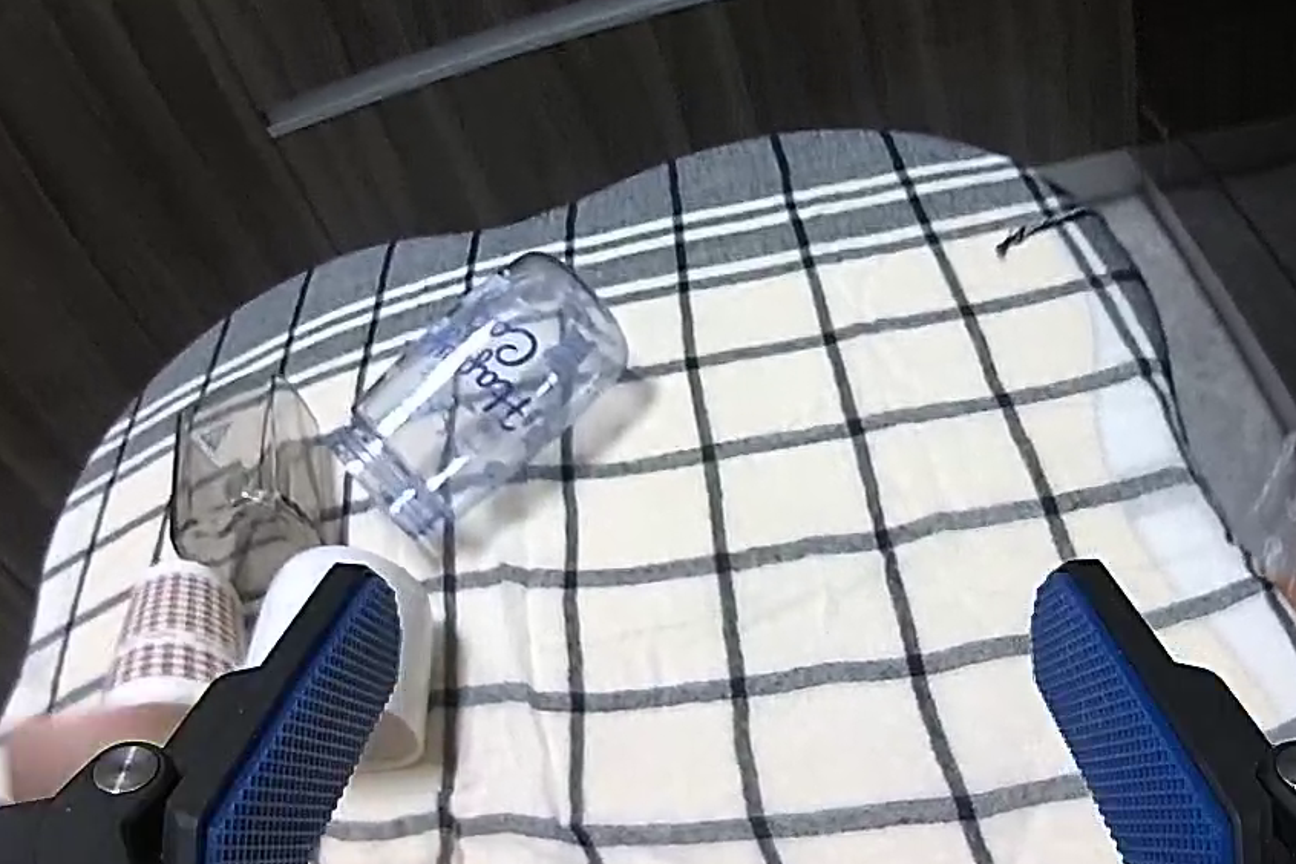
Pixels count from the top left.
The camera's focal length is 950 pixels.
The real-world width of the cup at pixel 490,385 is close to 0.066 metres.
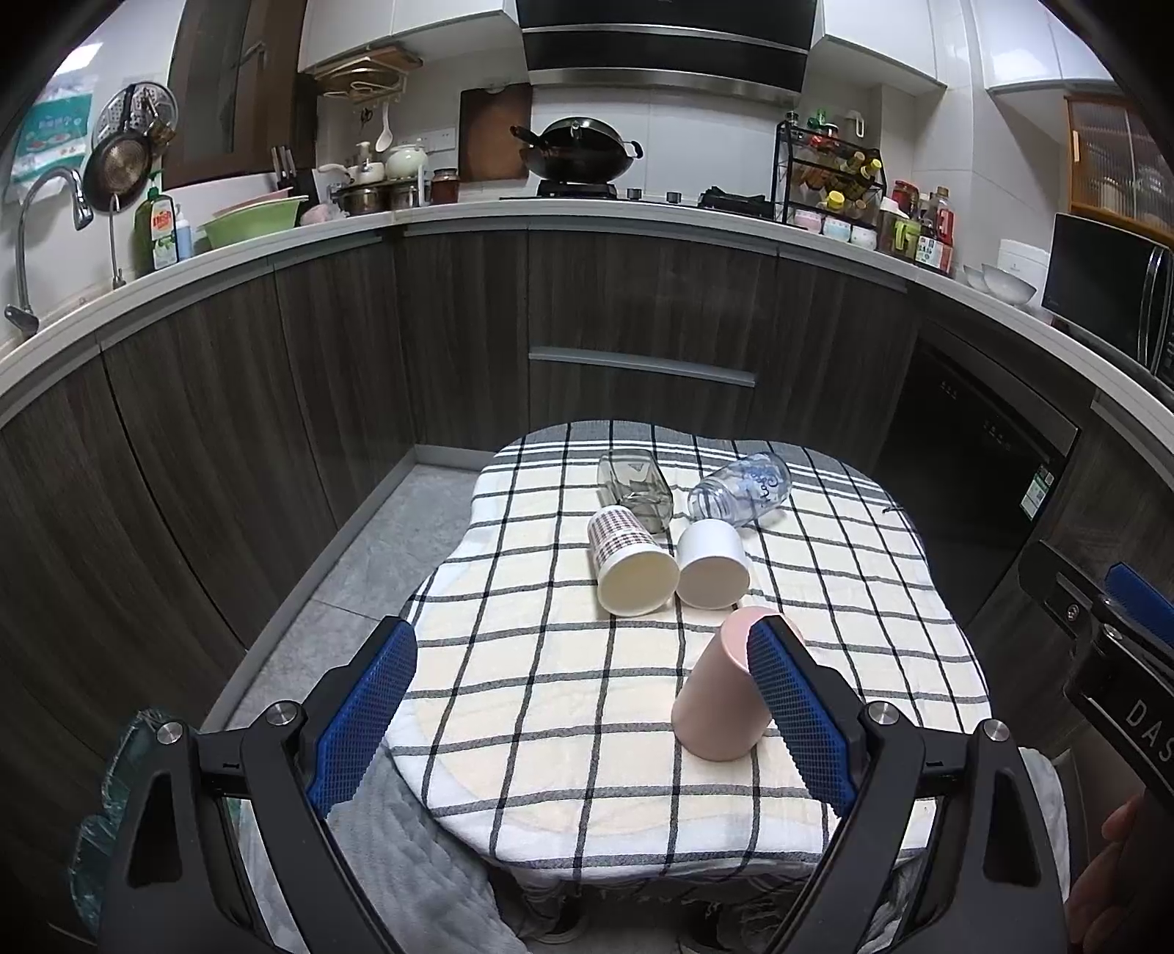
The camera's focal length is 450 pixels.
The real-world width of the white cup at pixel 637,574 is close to 0.062 metres.
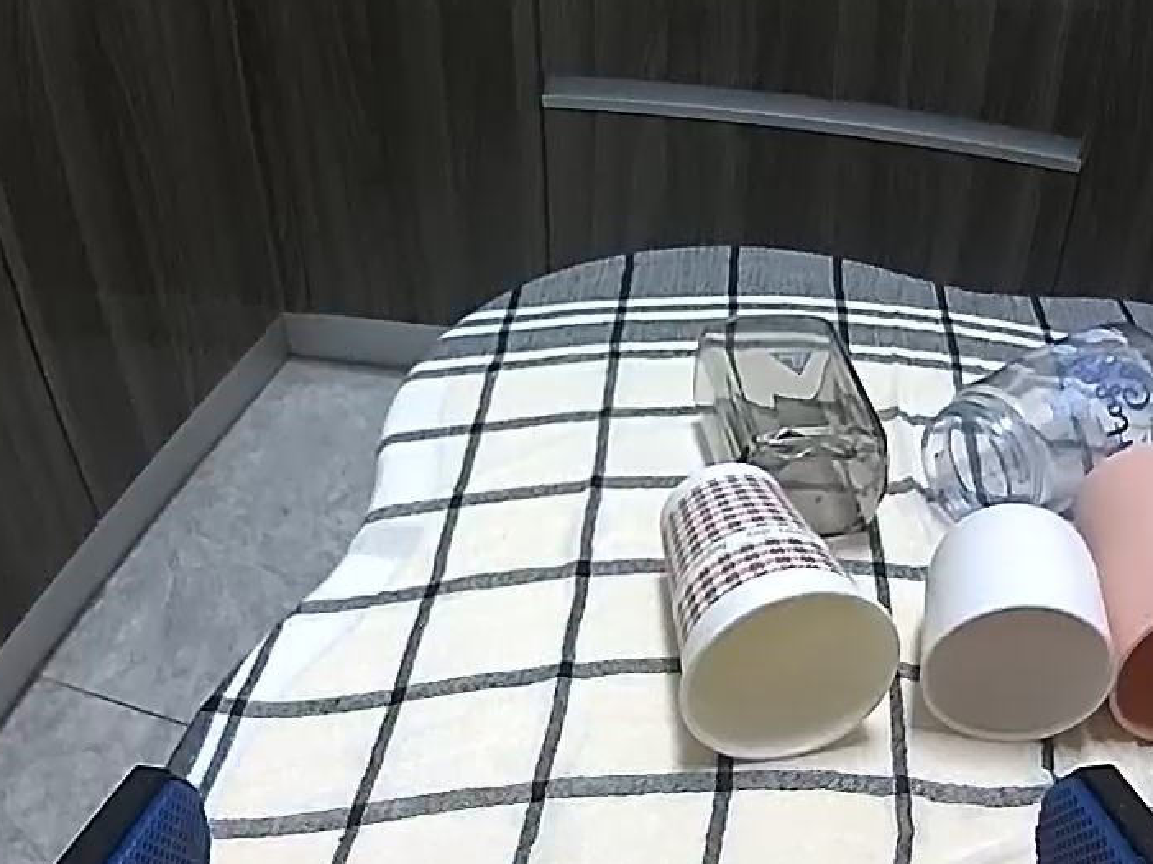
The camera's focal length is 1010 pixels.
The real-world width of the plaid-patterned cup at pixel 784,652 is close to 0.063 metres.
